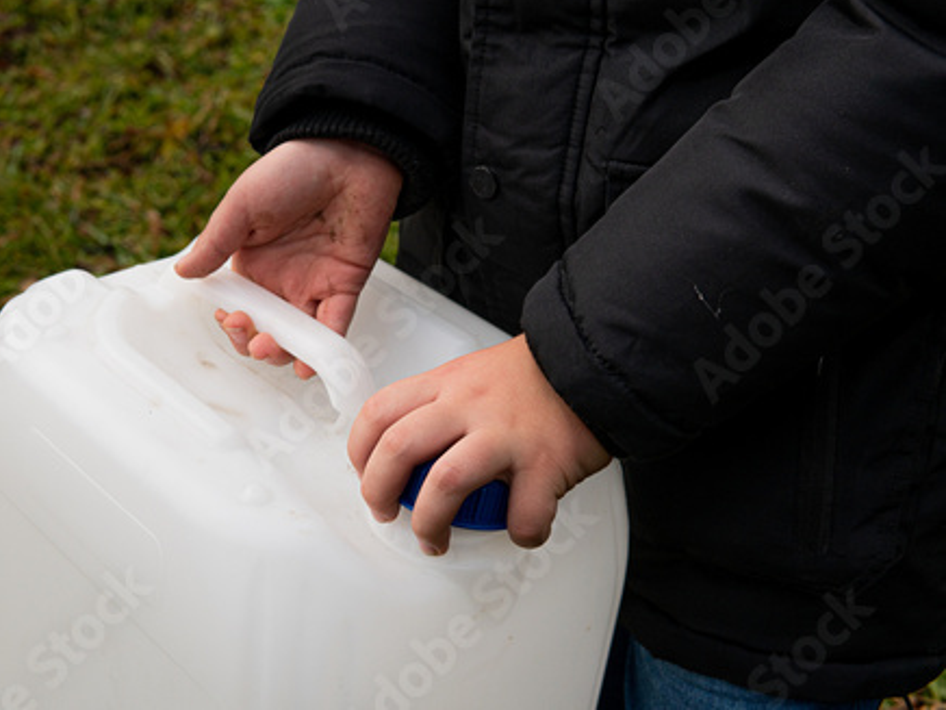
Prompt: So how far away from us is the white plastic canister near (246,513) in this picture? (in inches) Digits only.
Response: 28.1

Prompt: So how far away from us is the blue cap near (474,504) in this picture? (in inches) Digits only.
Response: 26.9

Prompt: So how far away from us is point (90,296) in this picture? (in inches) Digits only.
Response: 32.6

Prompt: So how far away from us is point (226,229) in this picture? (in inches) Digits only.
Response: 32.3

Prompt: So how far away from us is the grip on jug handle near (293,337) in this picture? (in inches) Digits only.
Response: 30.2

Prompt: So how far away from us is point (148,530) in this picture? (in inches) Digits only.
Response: 29.1

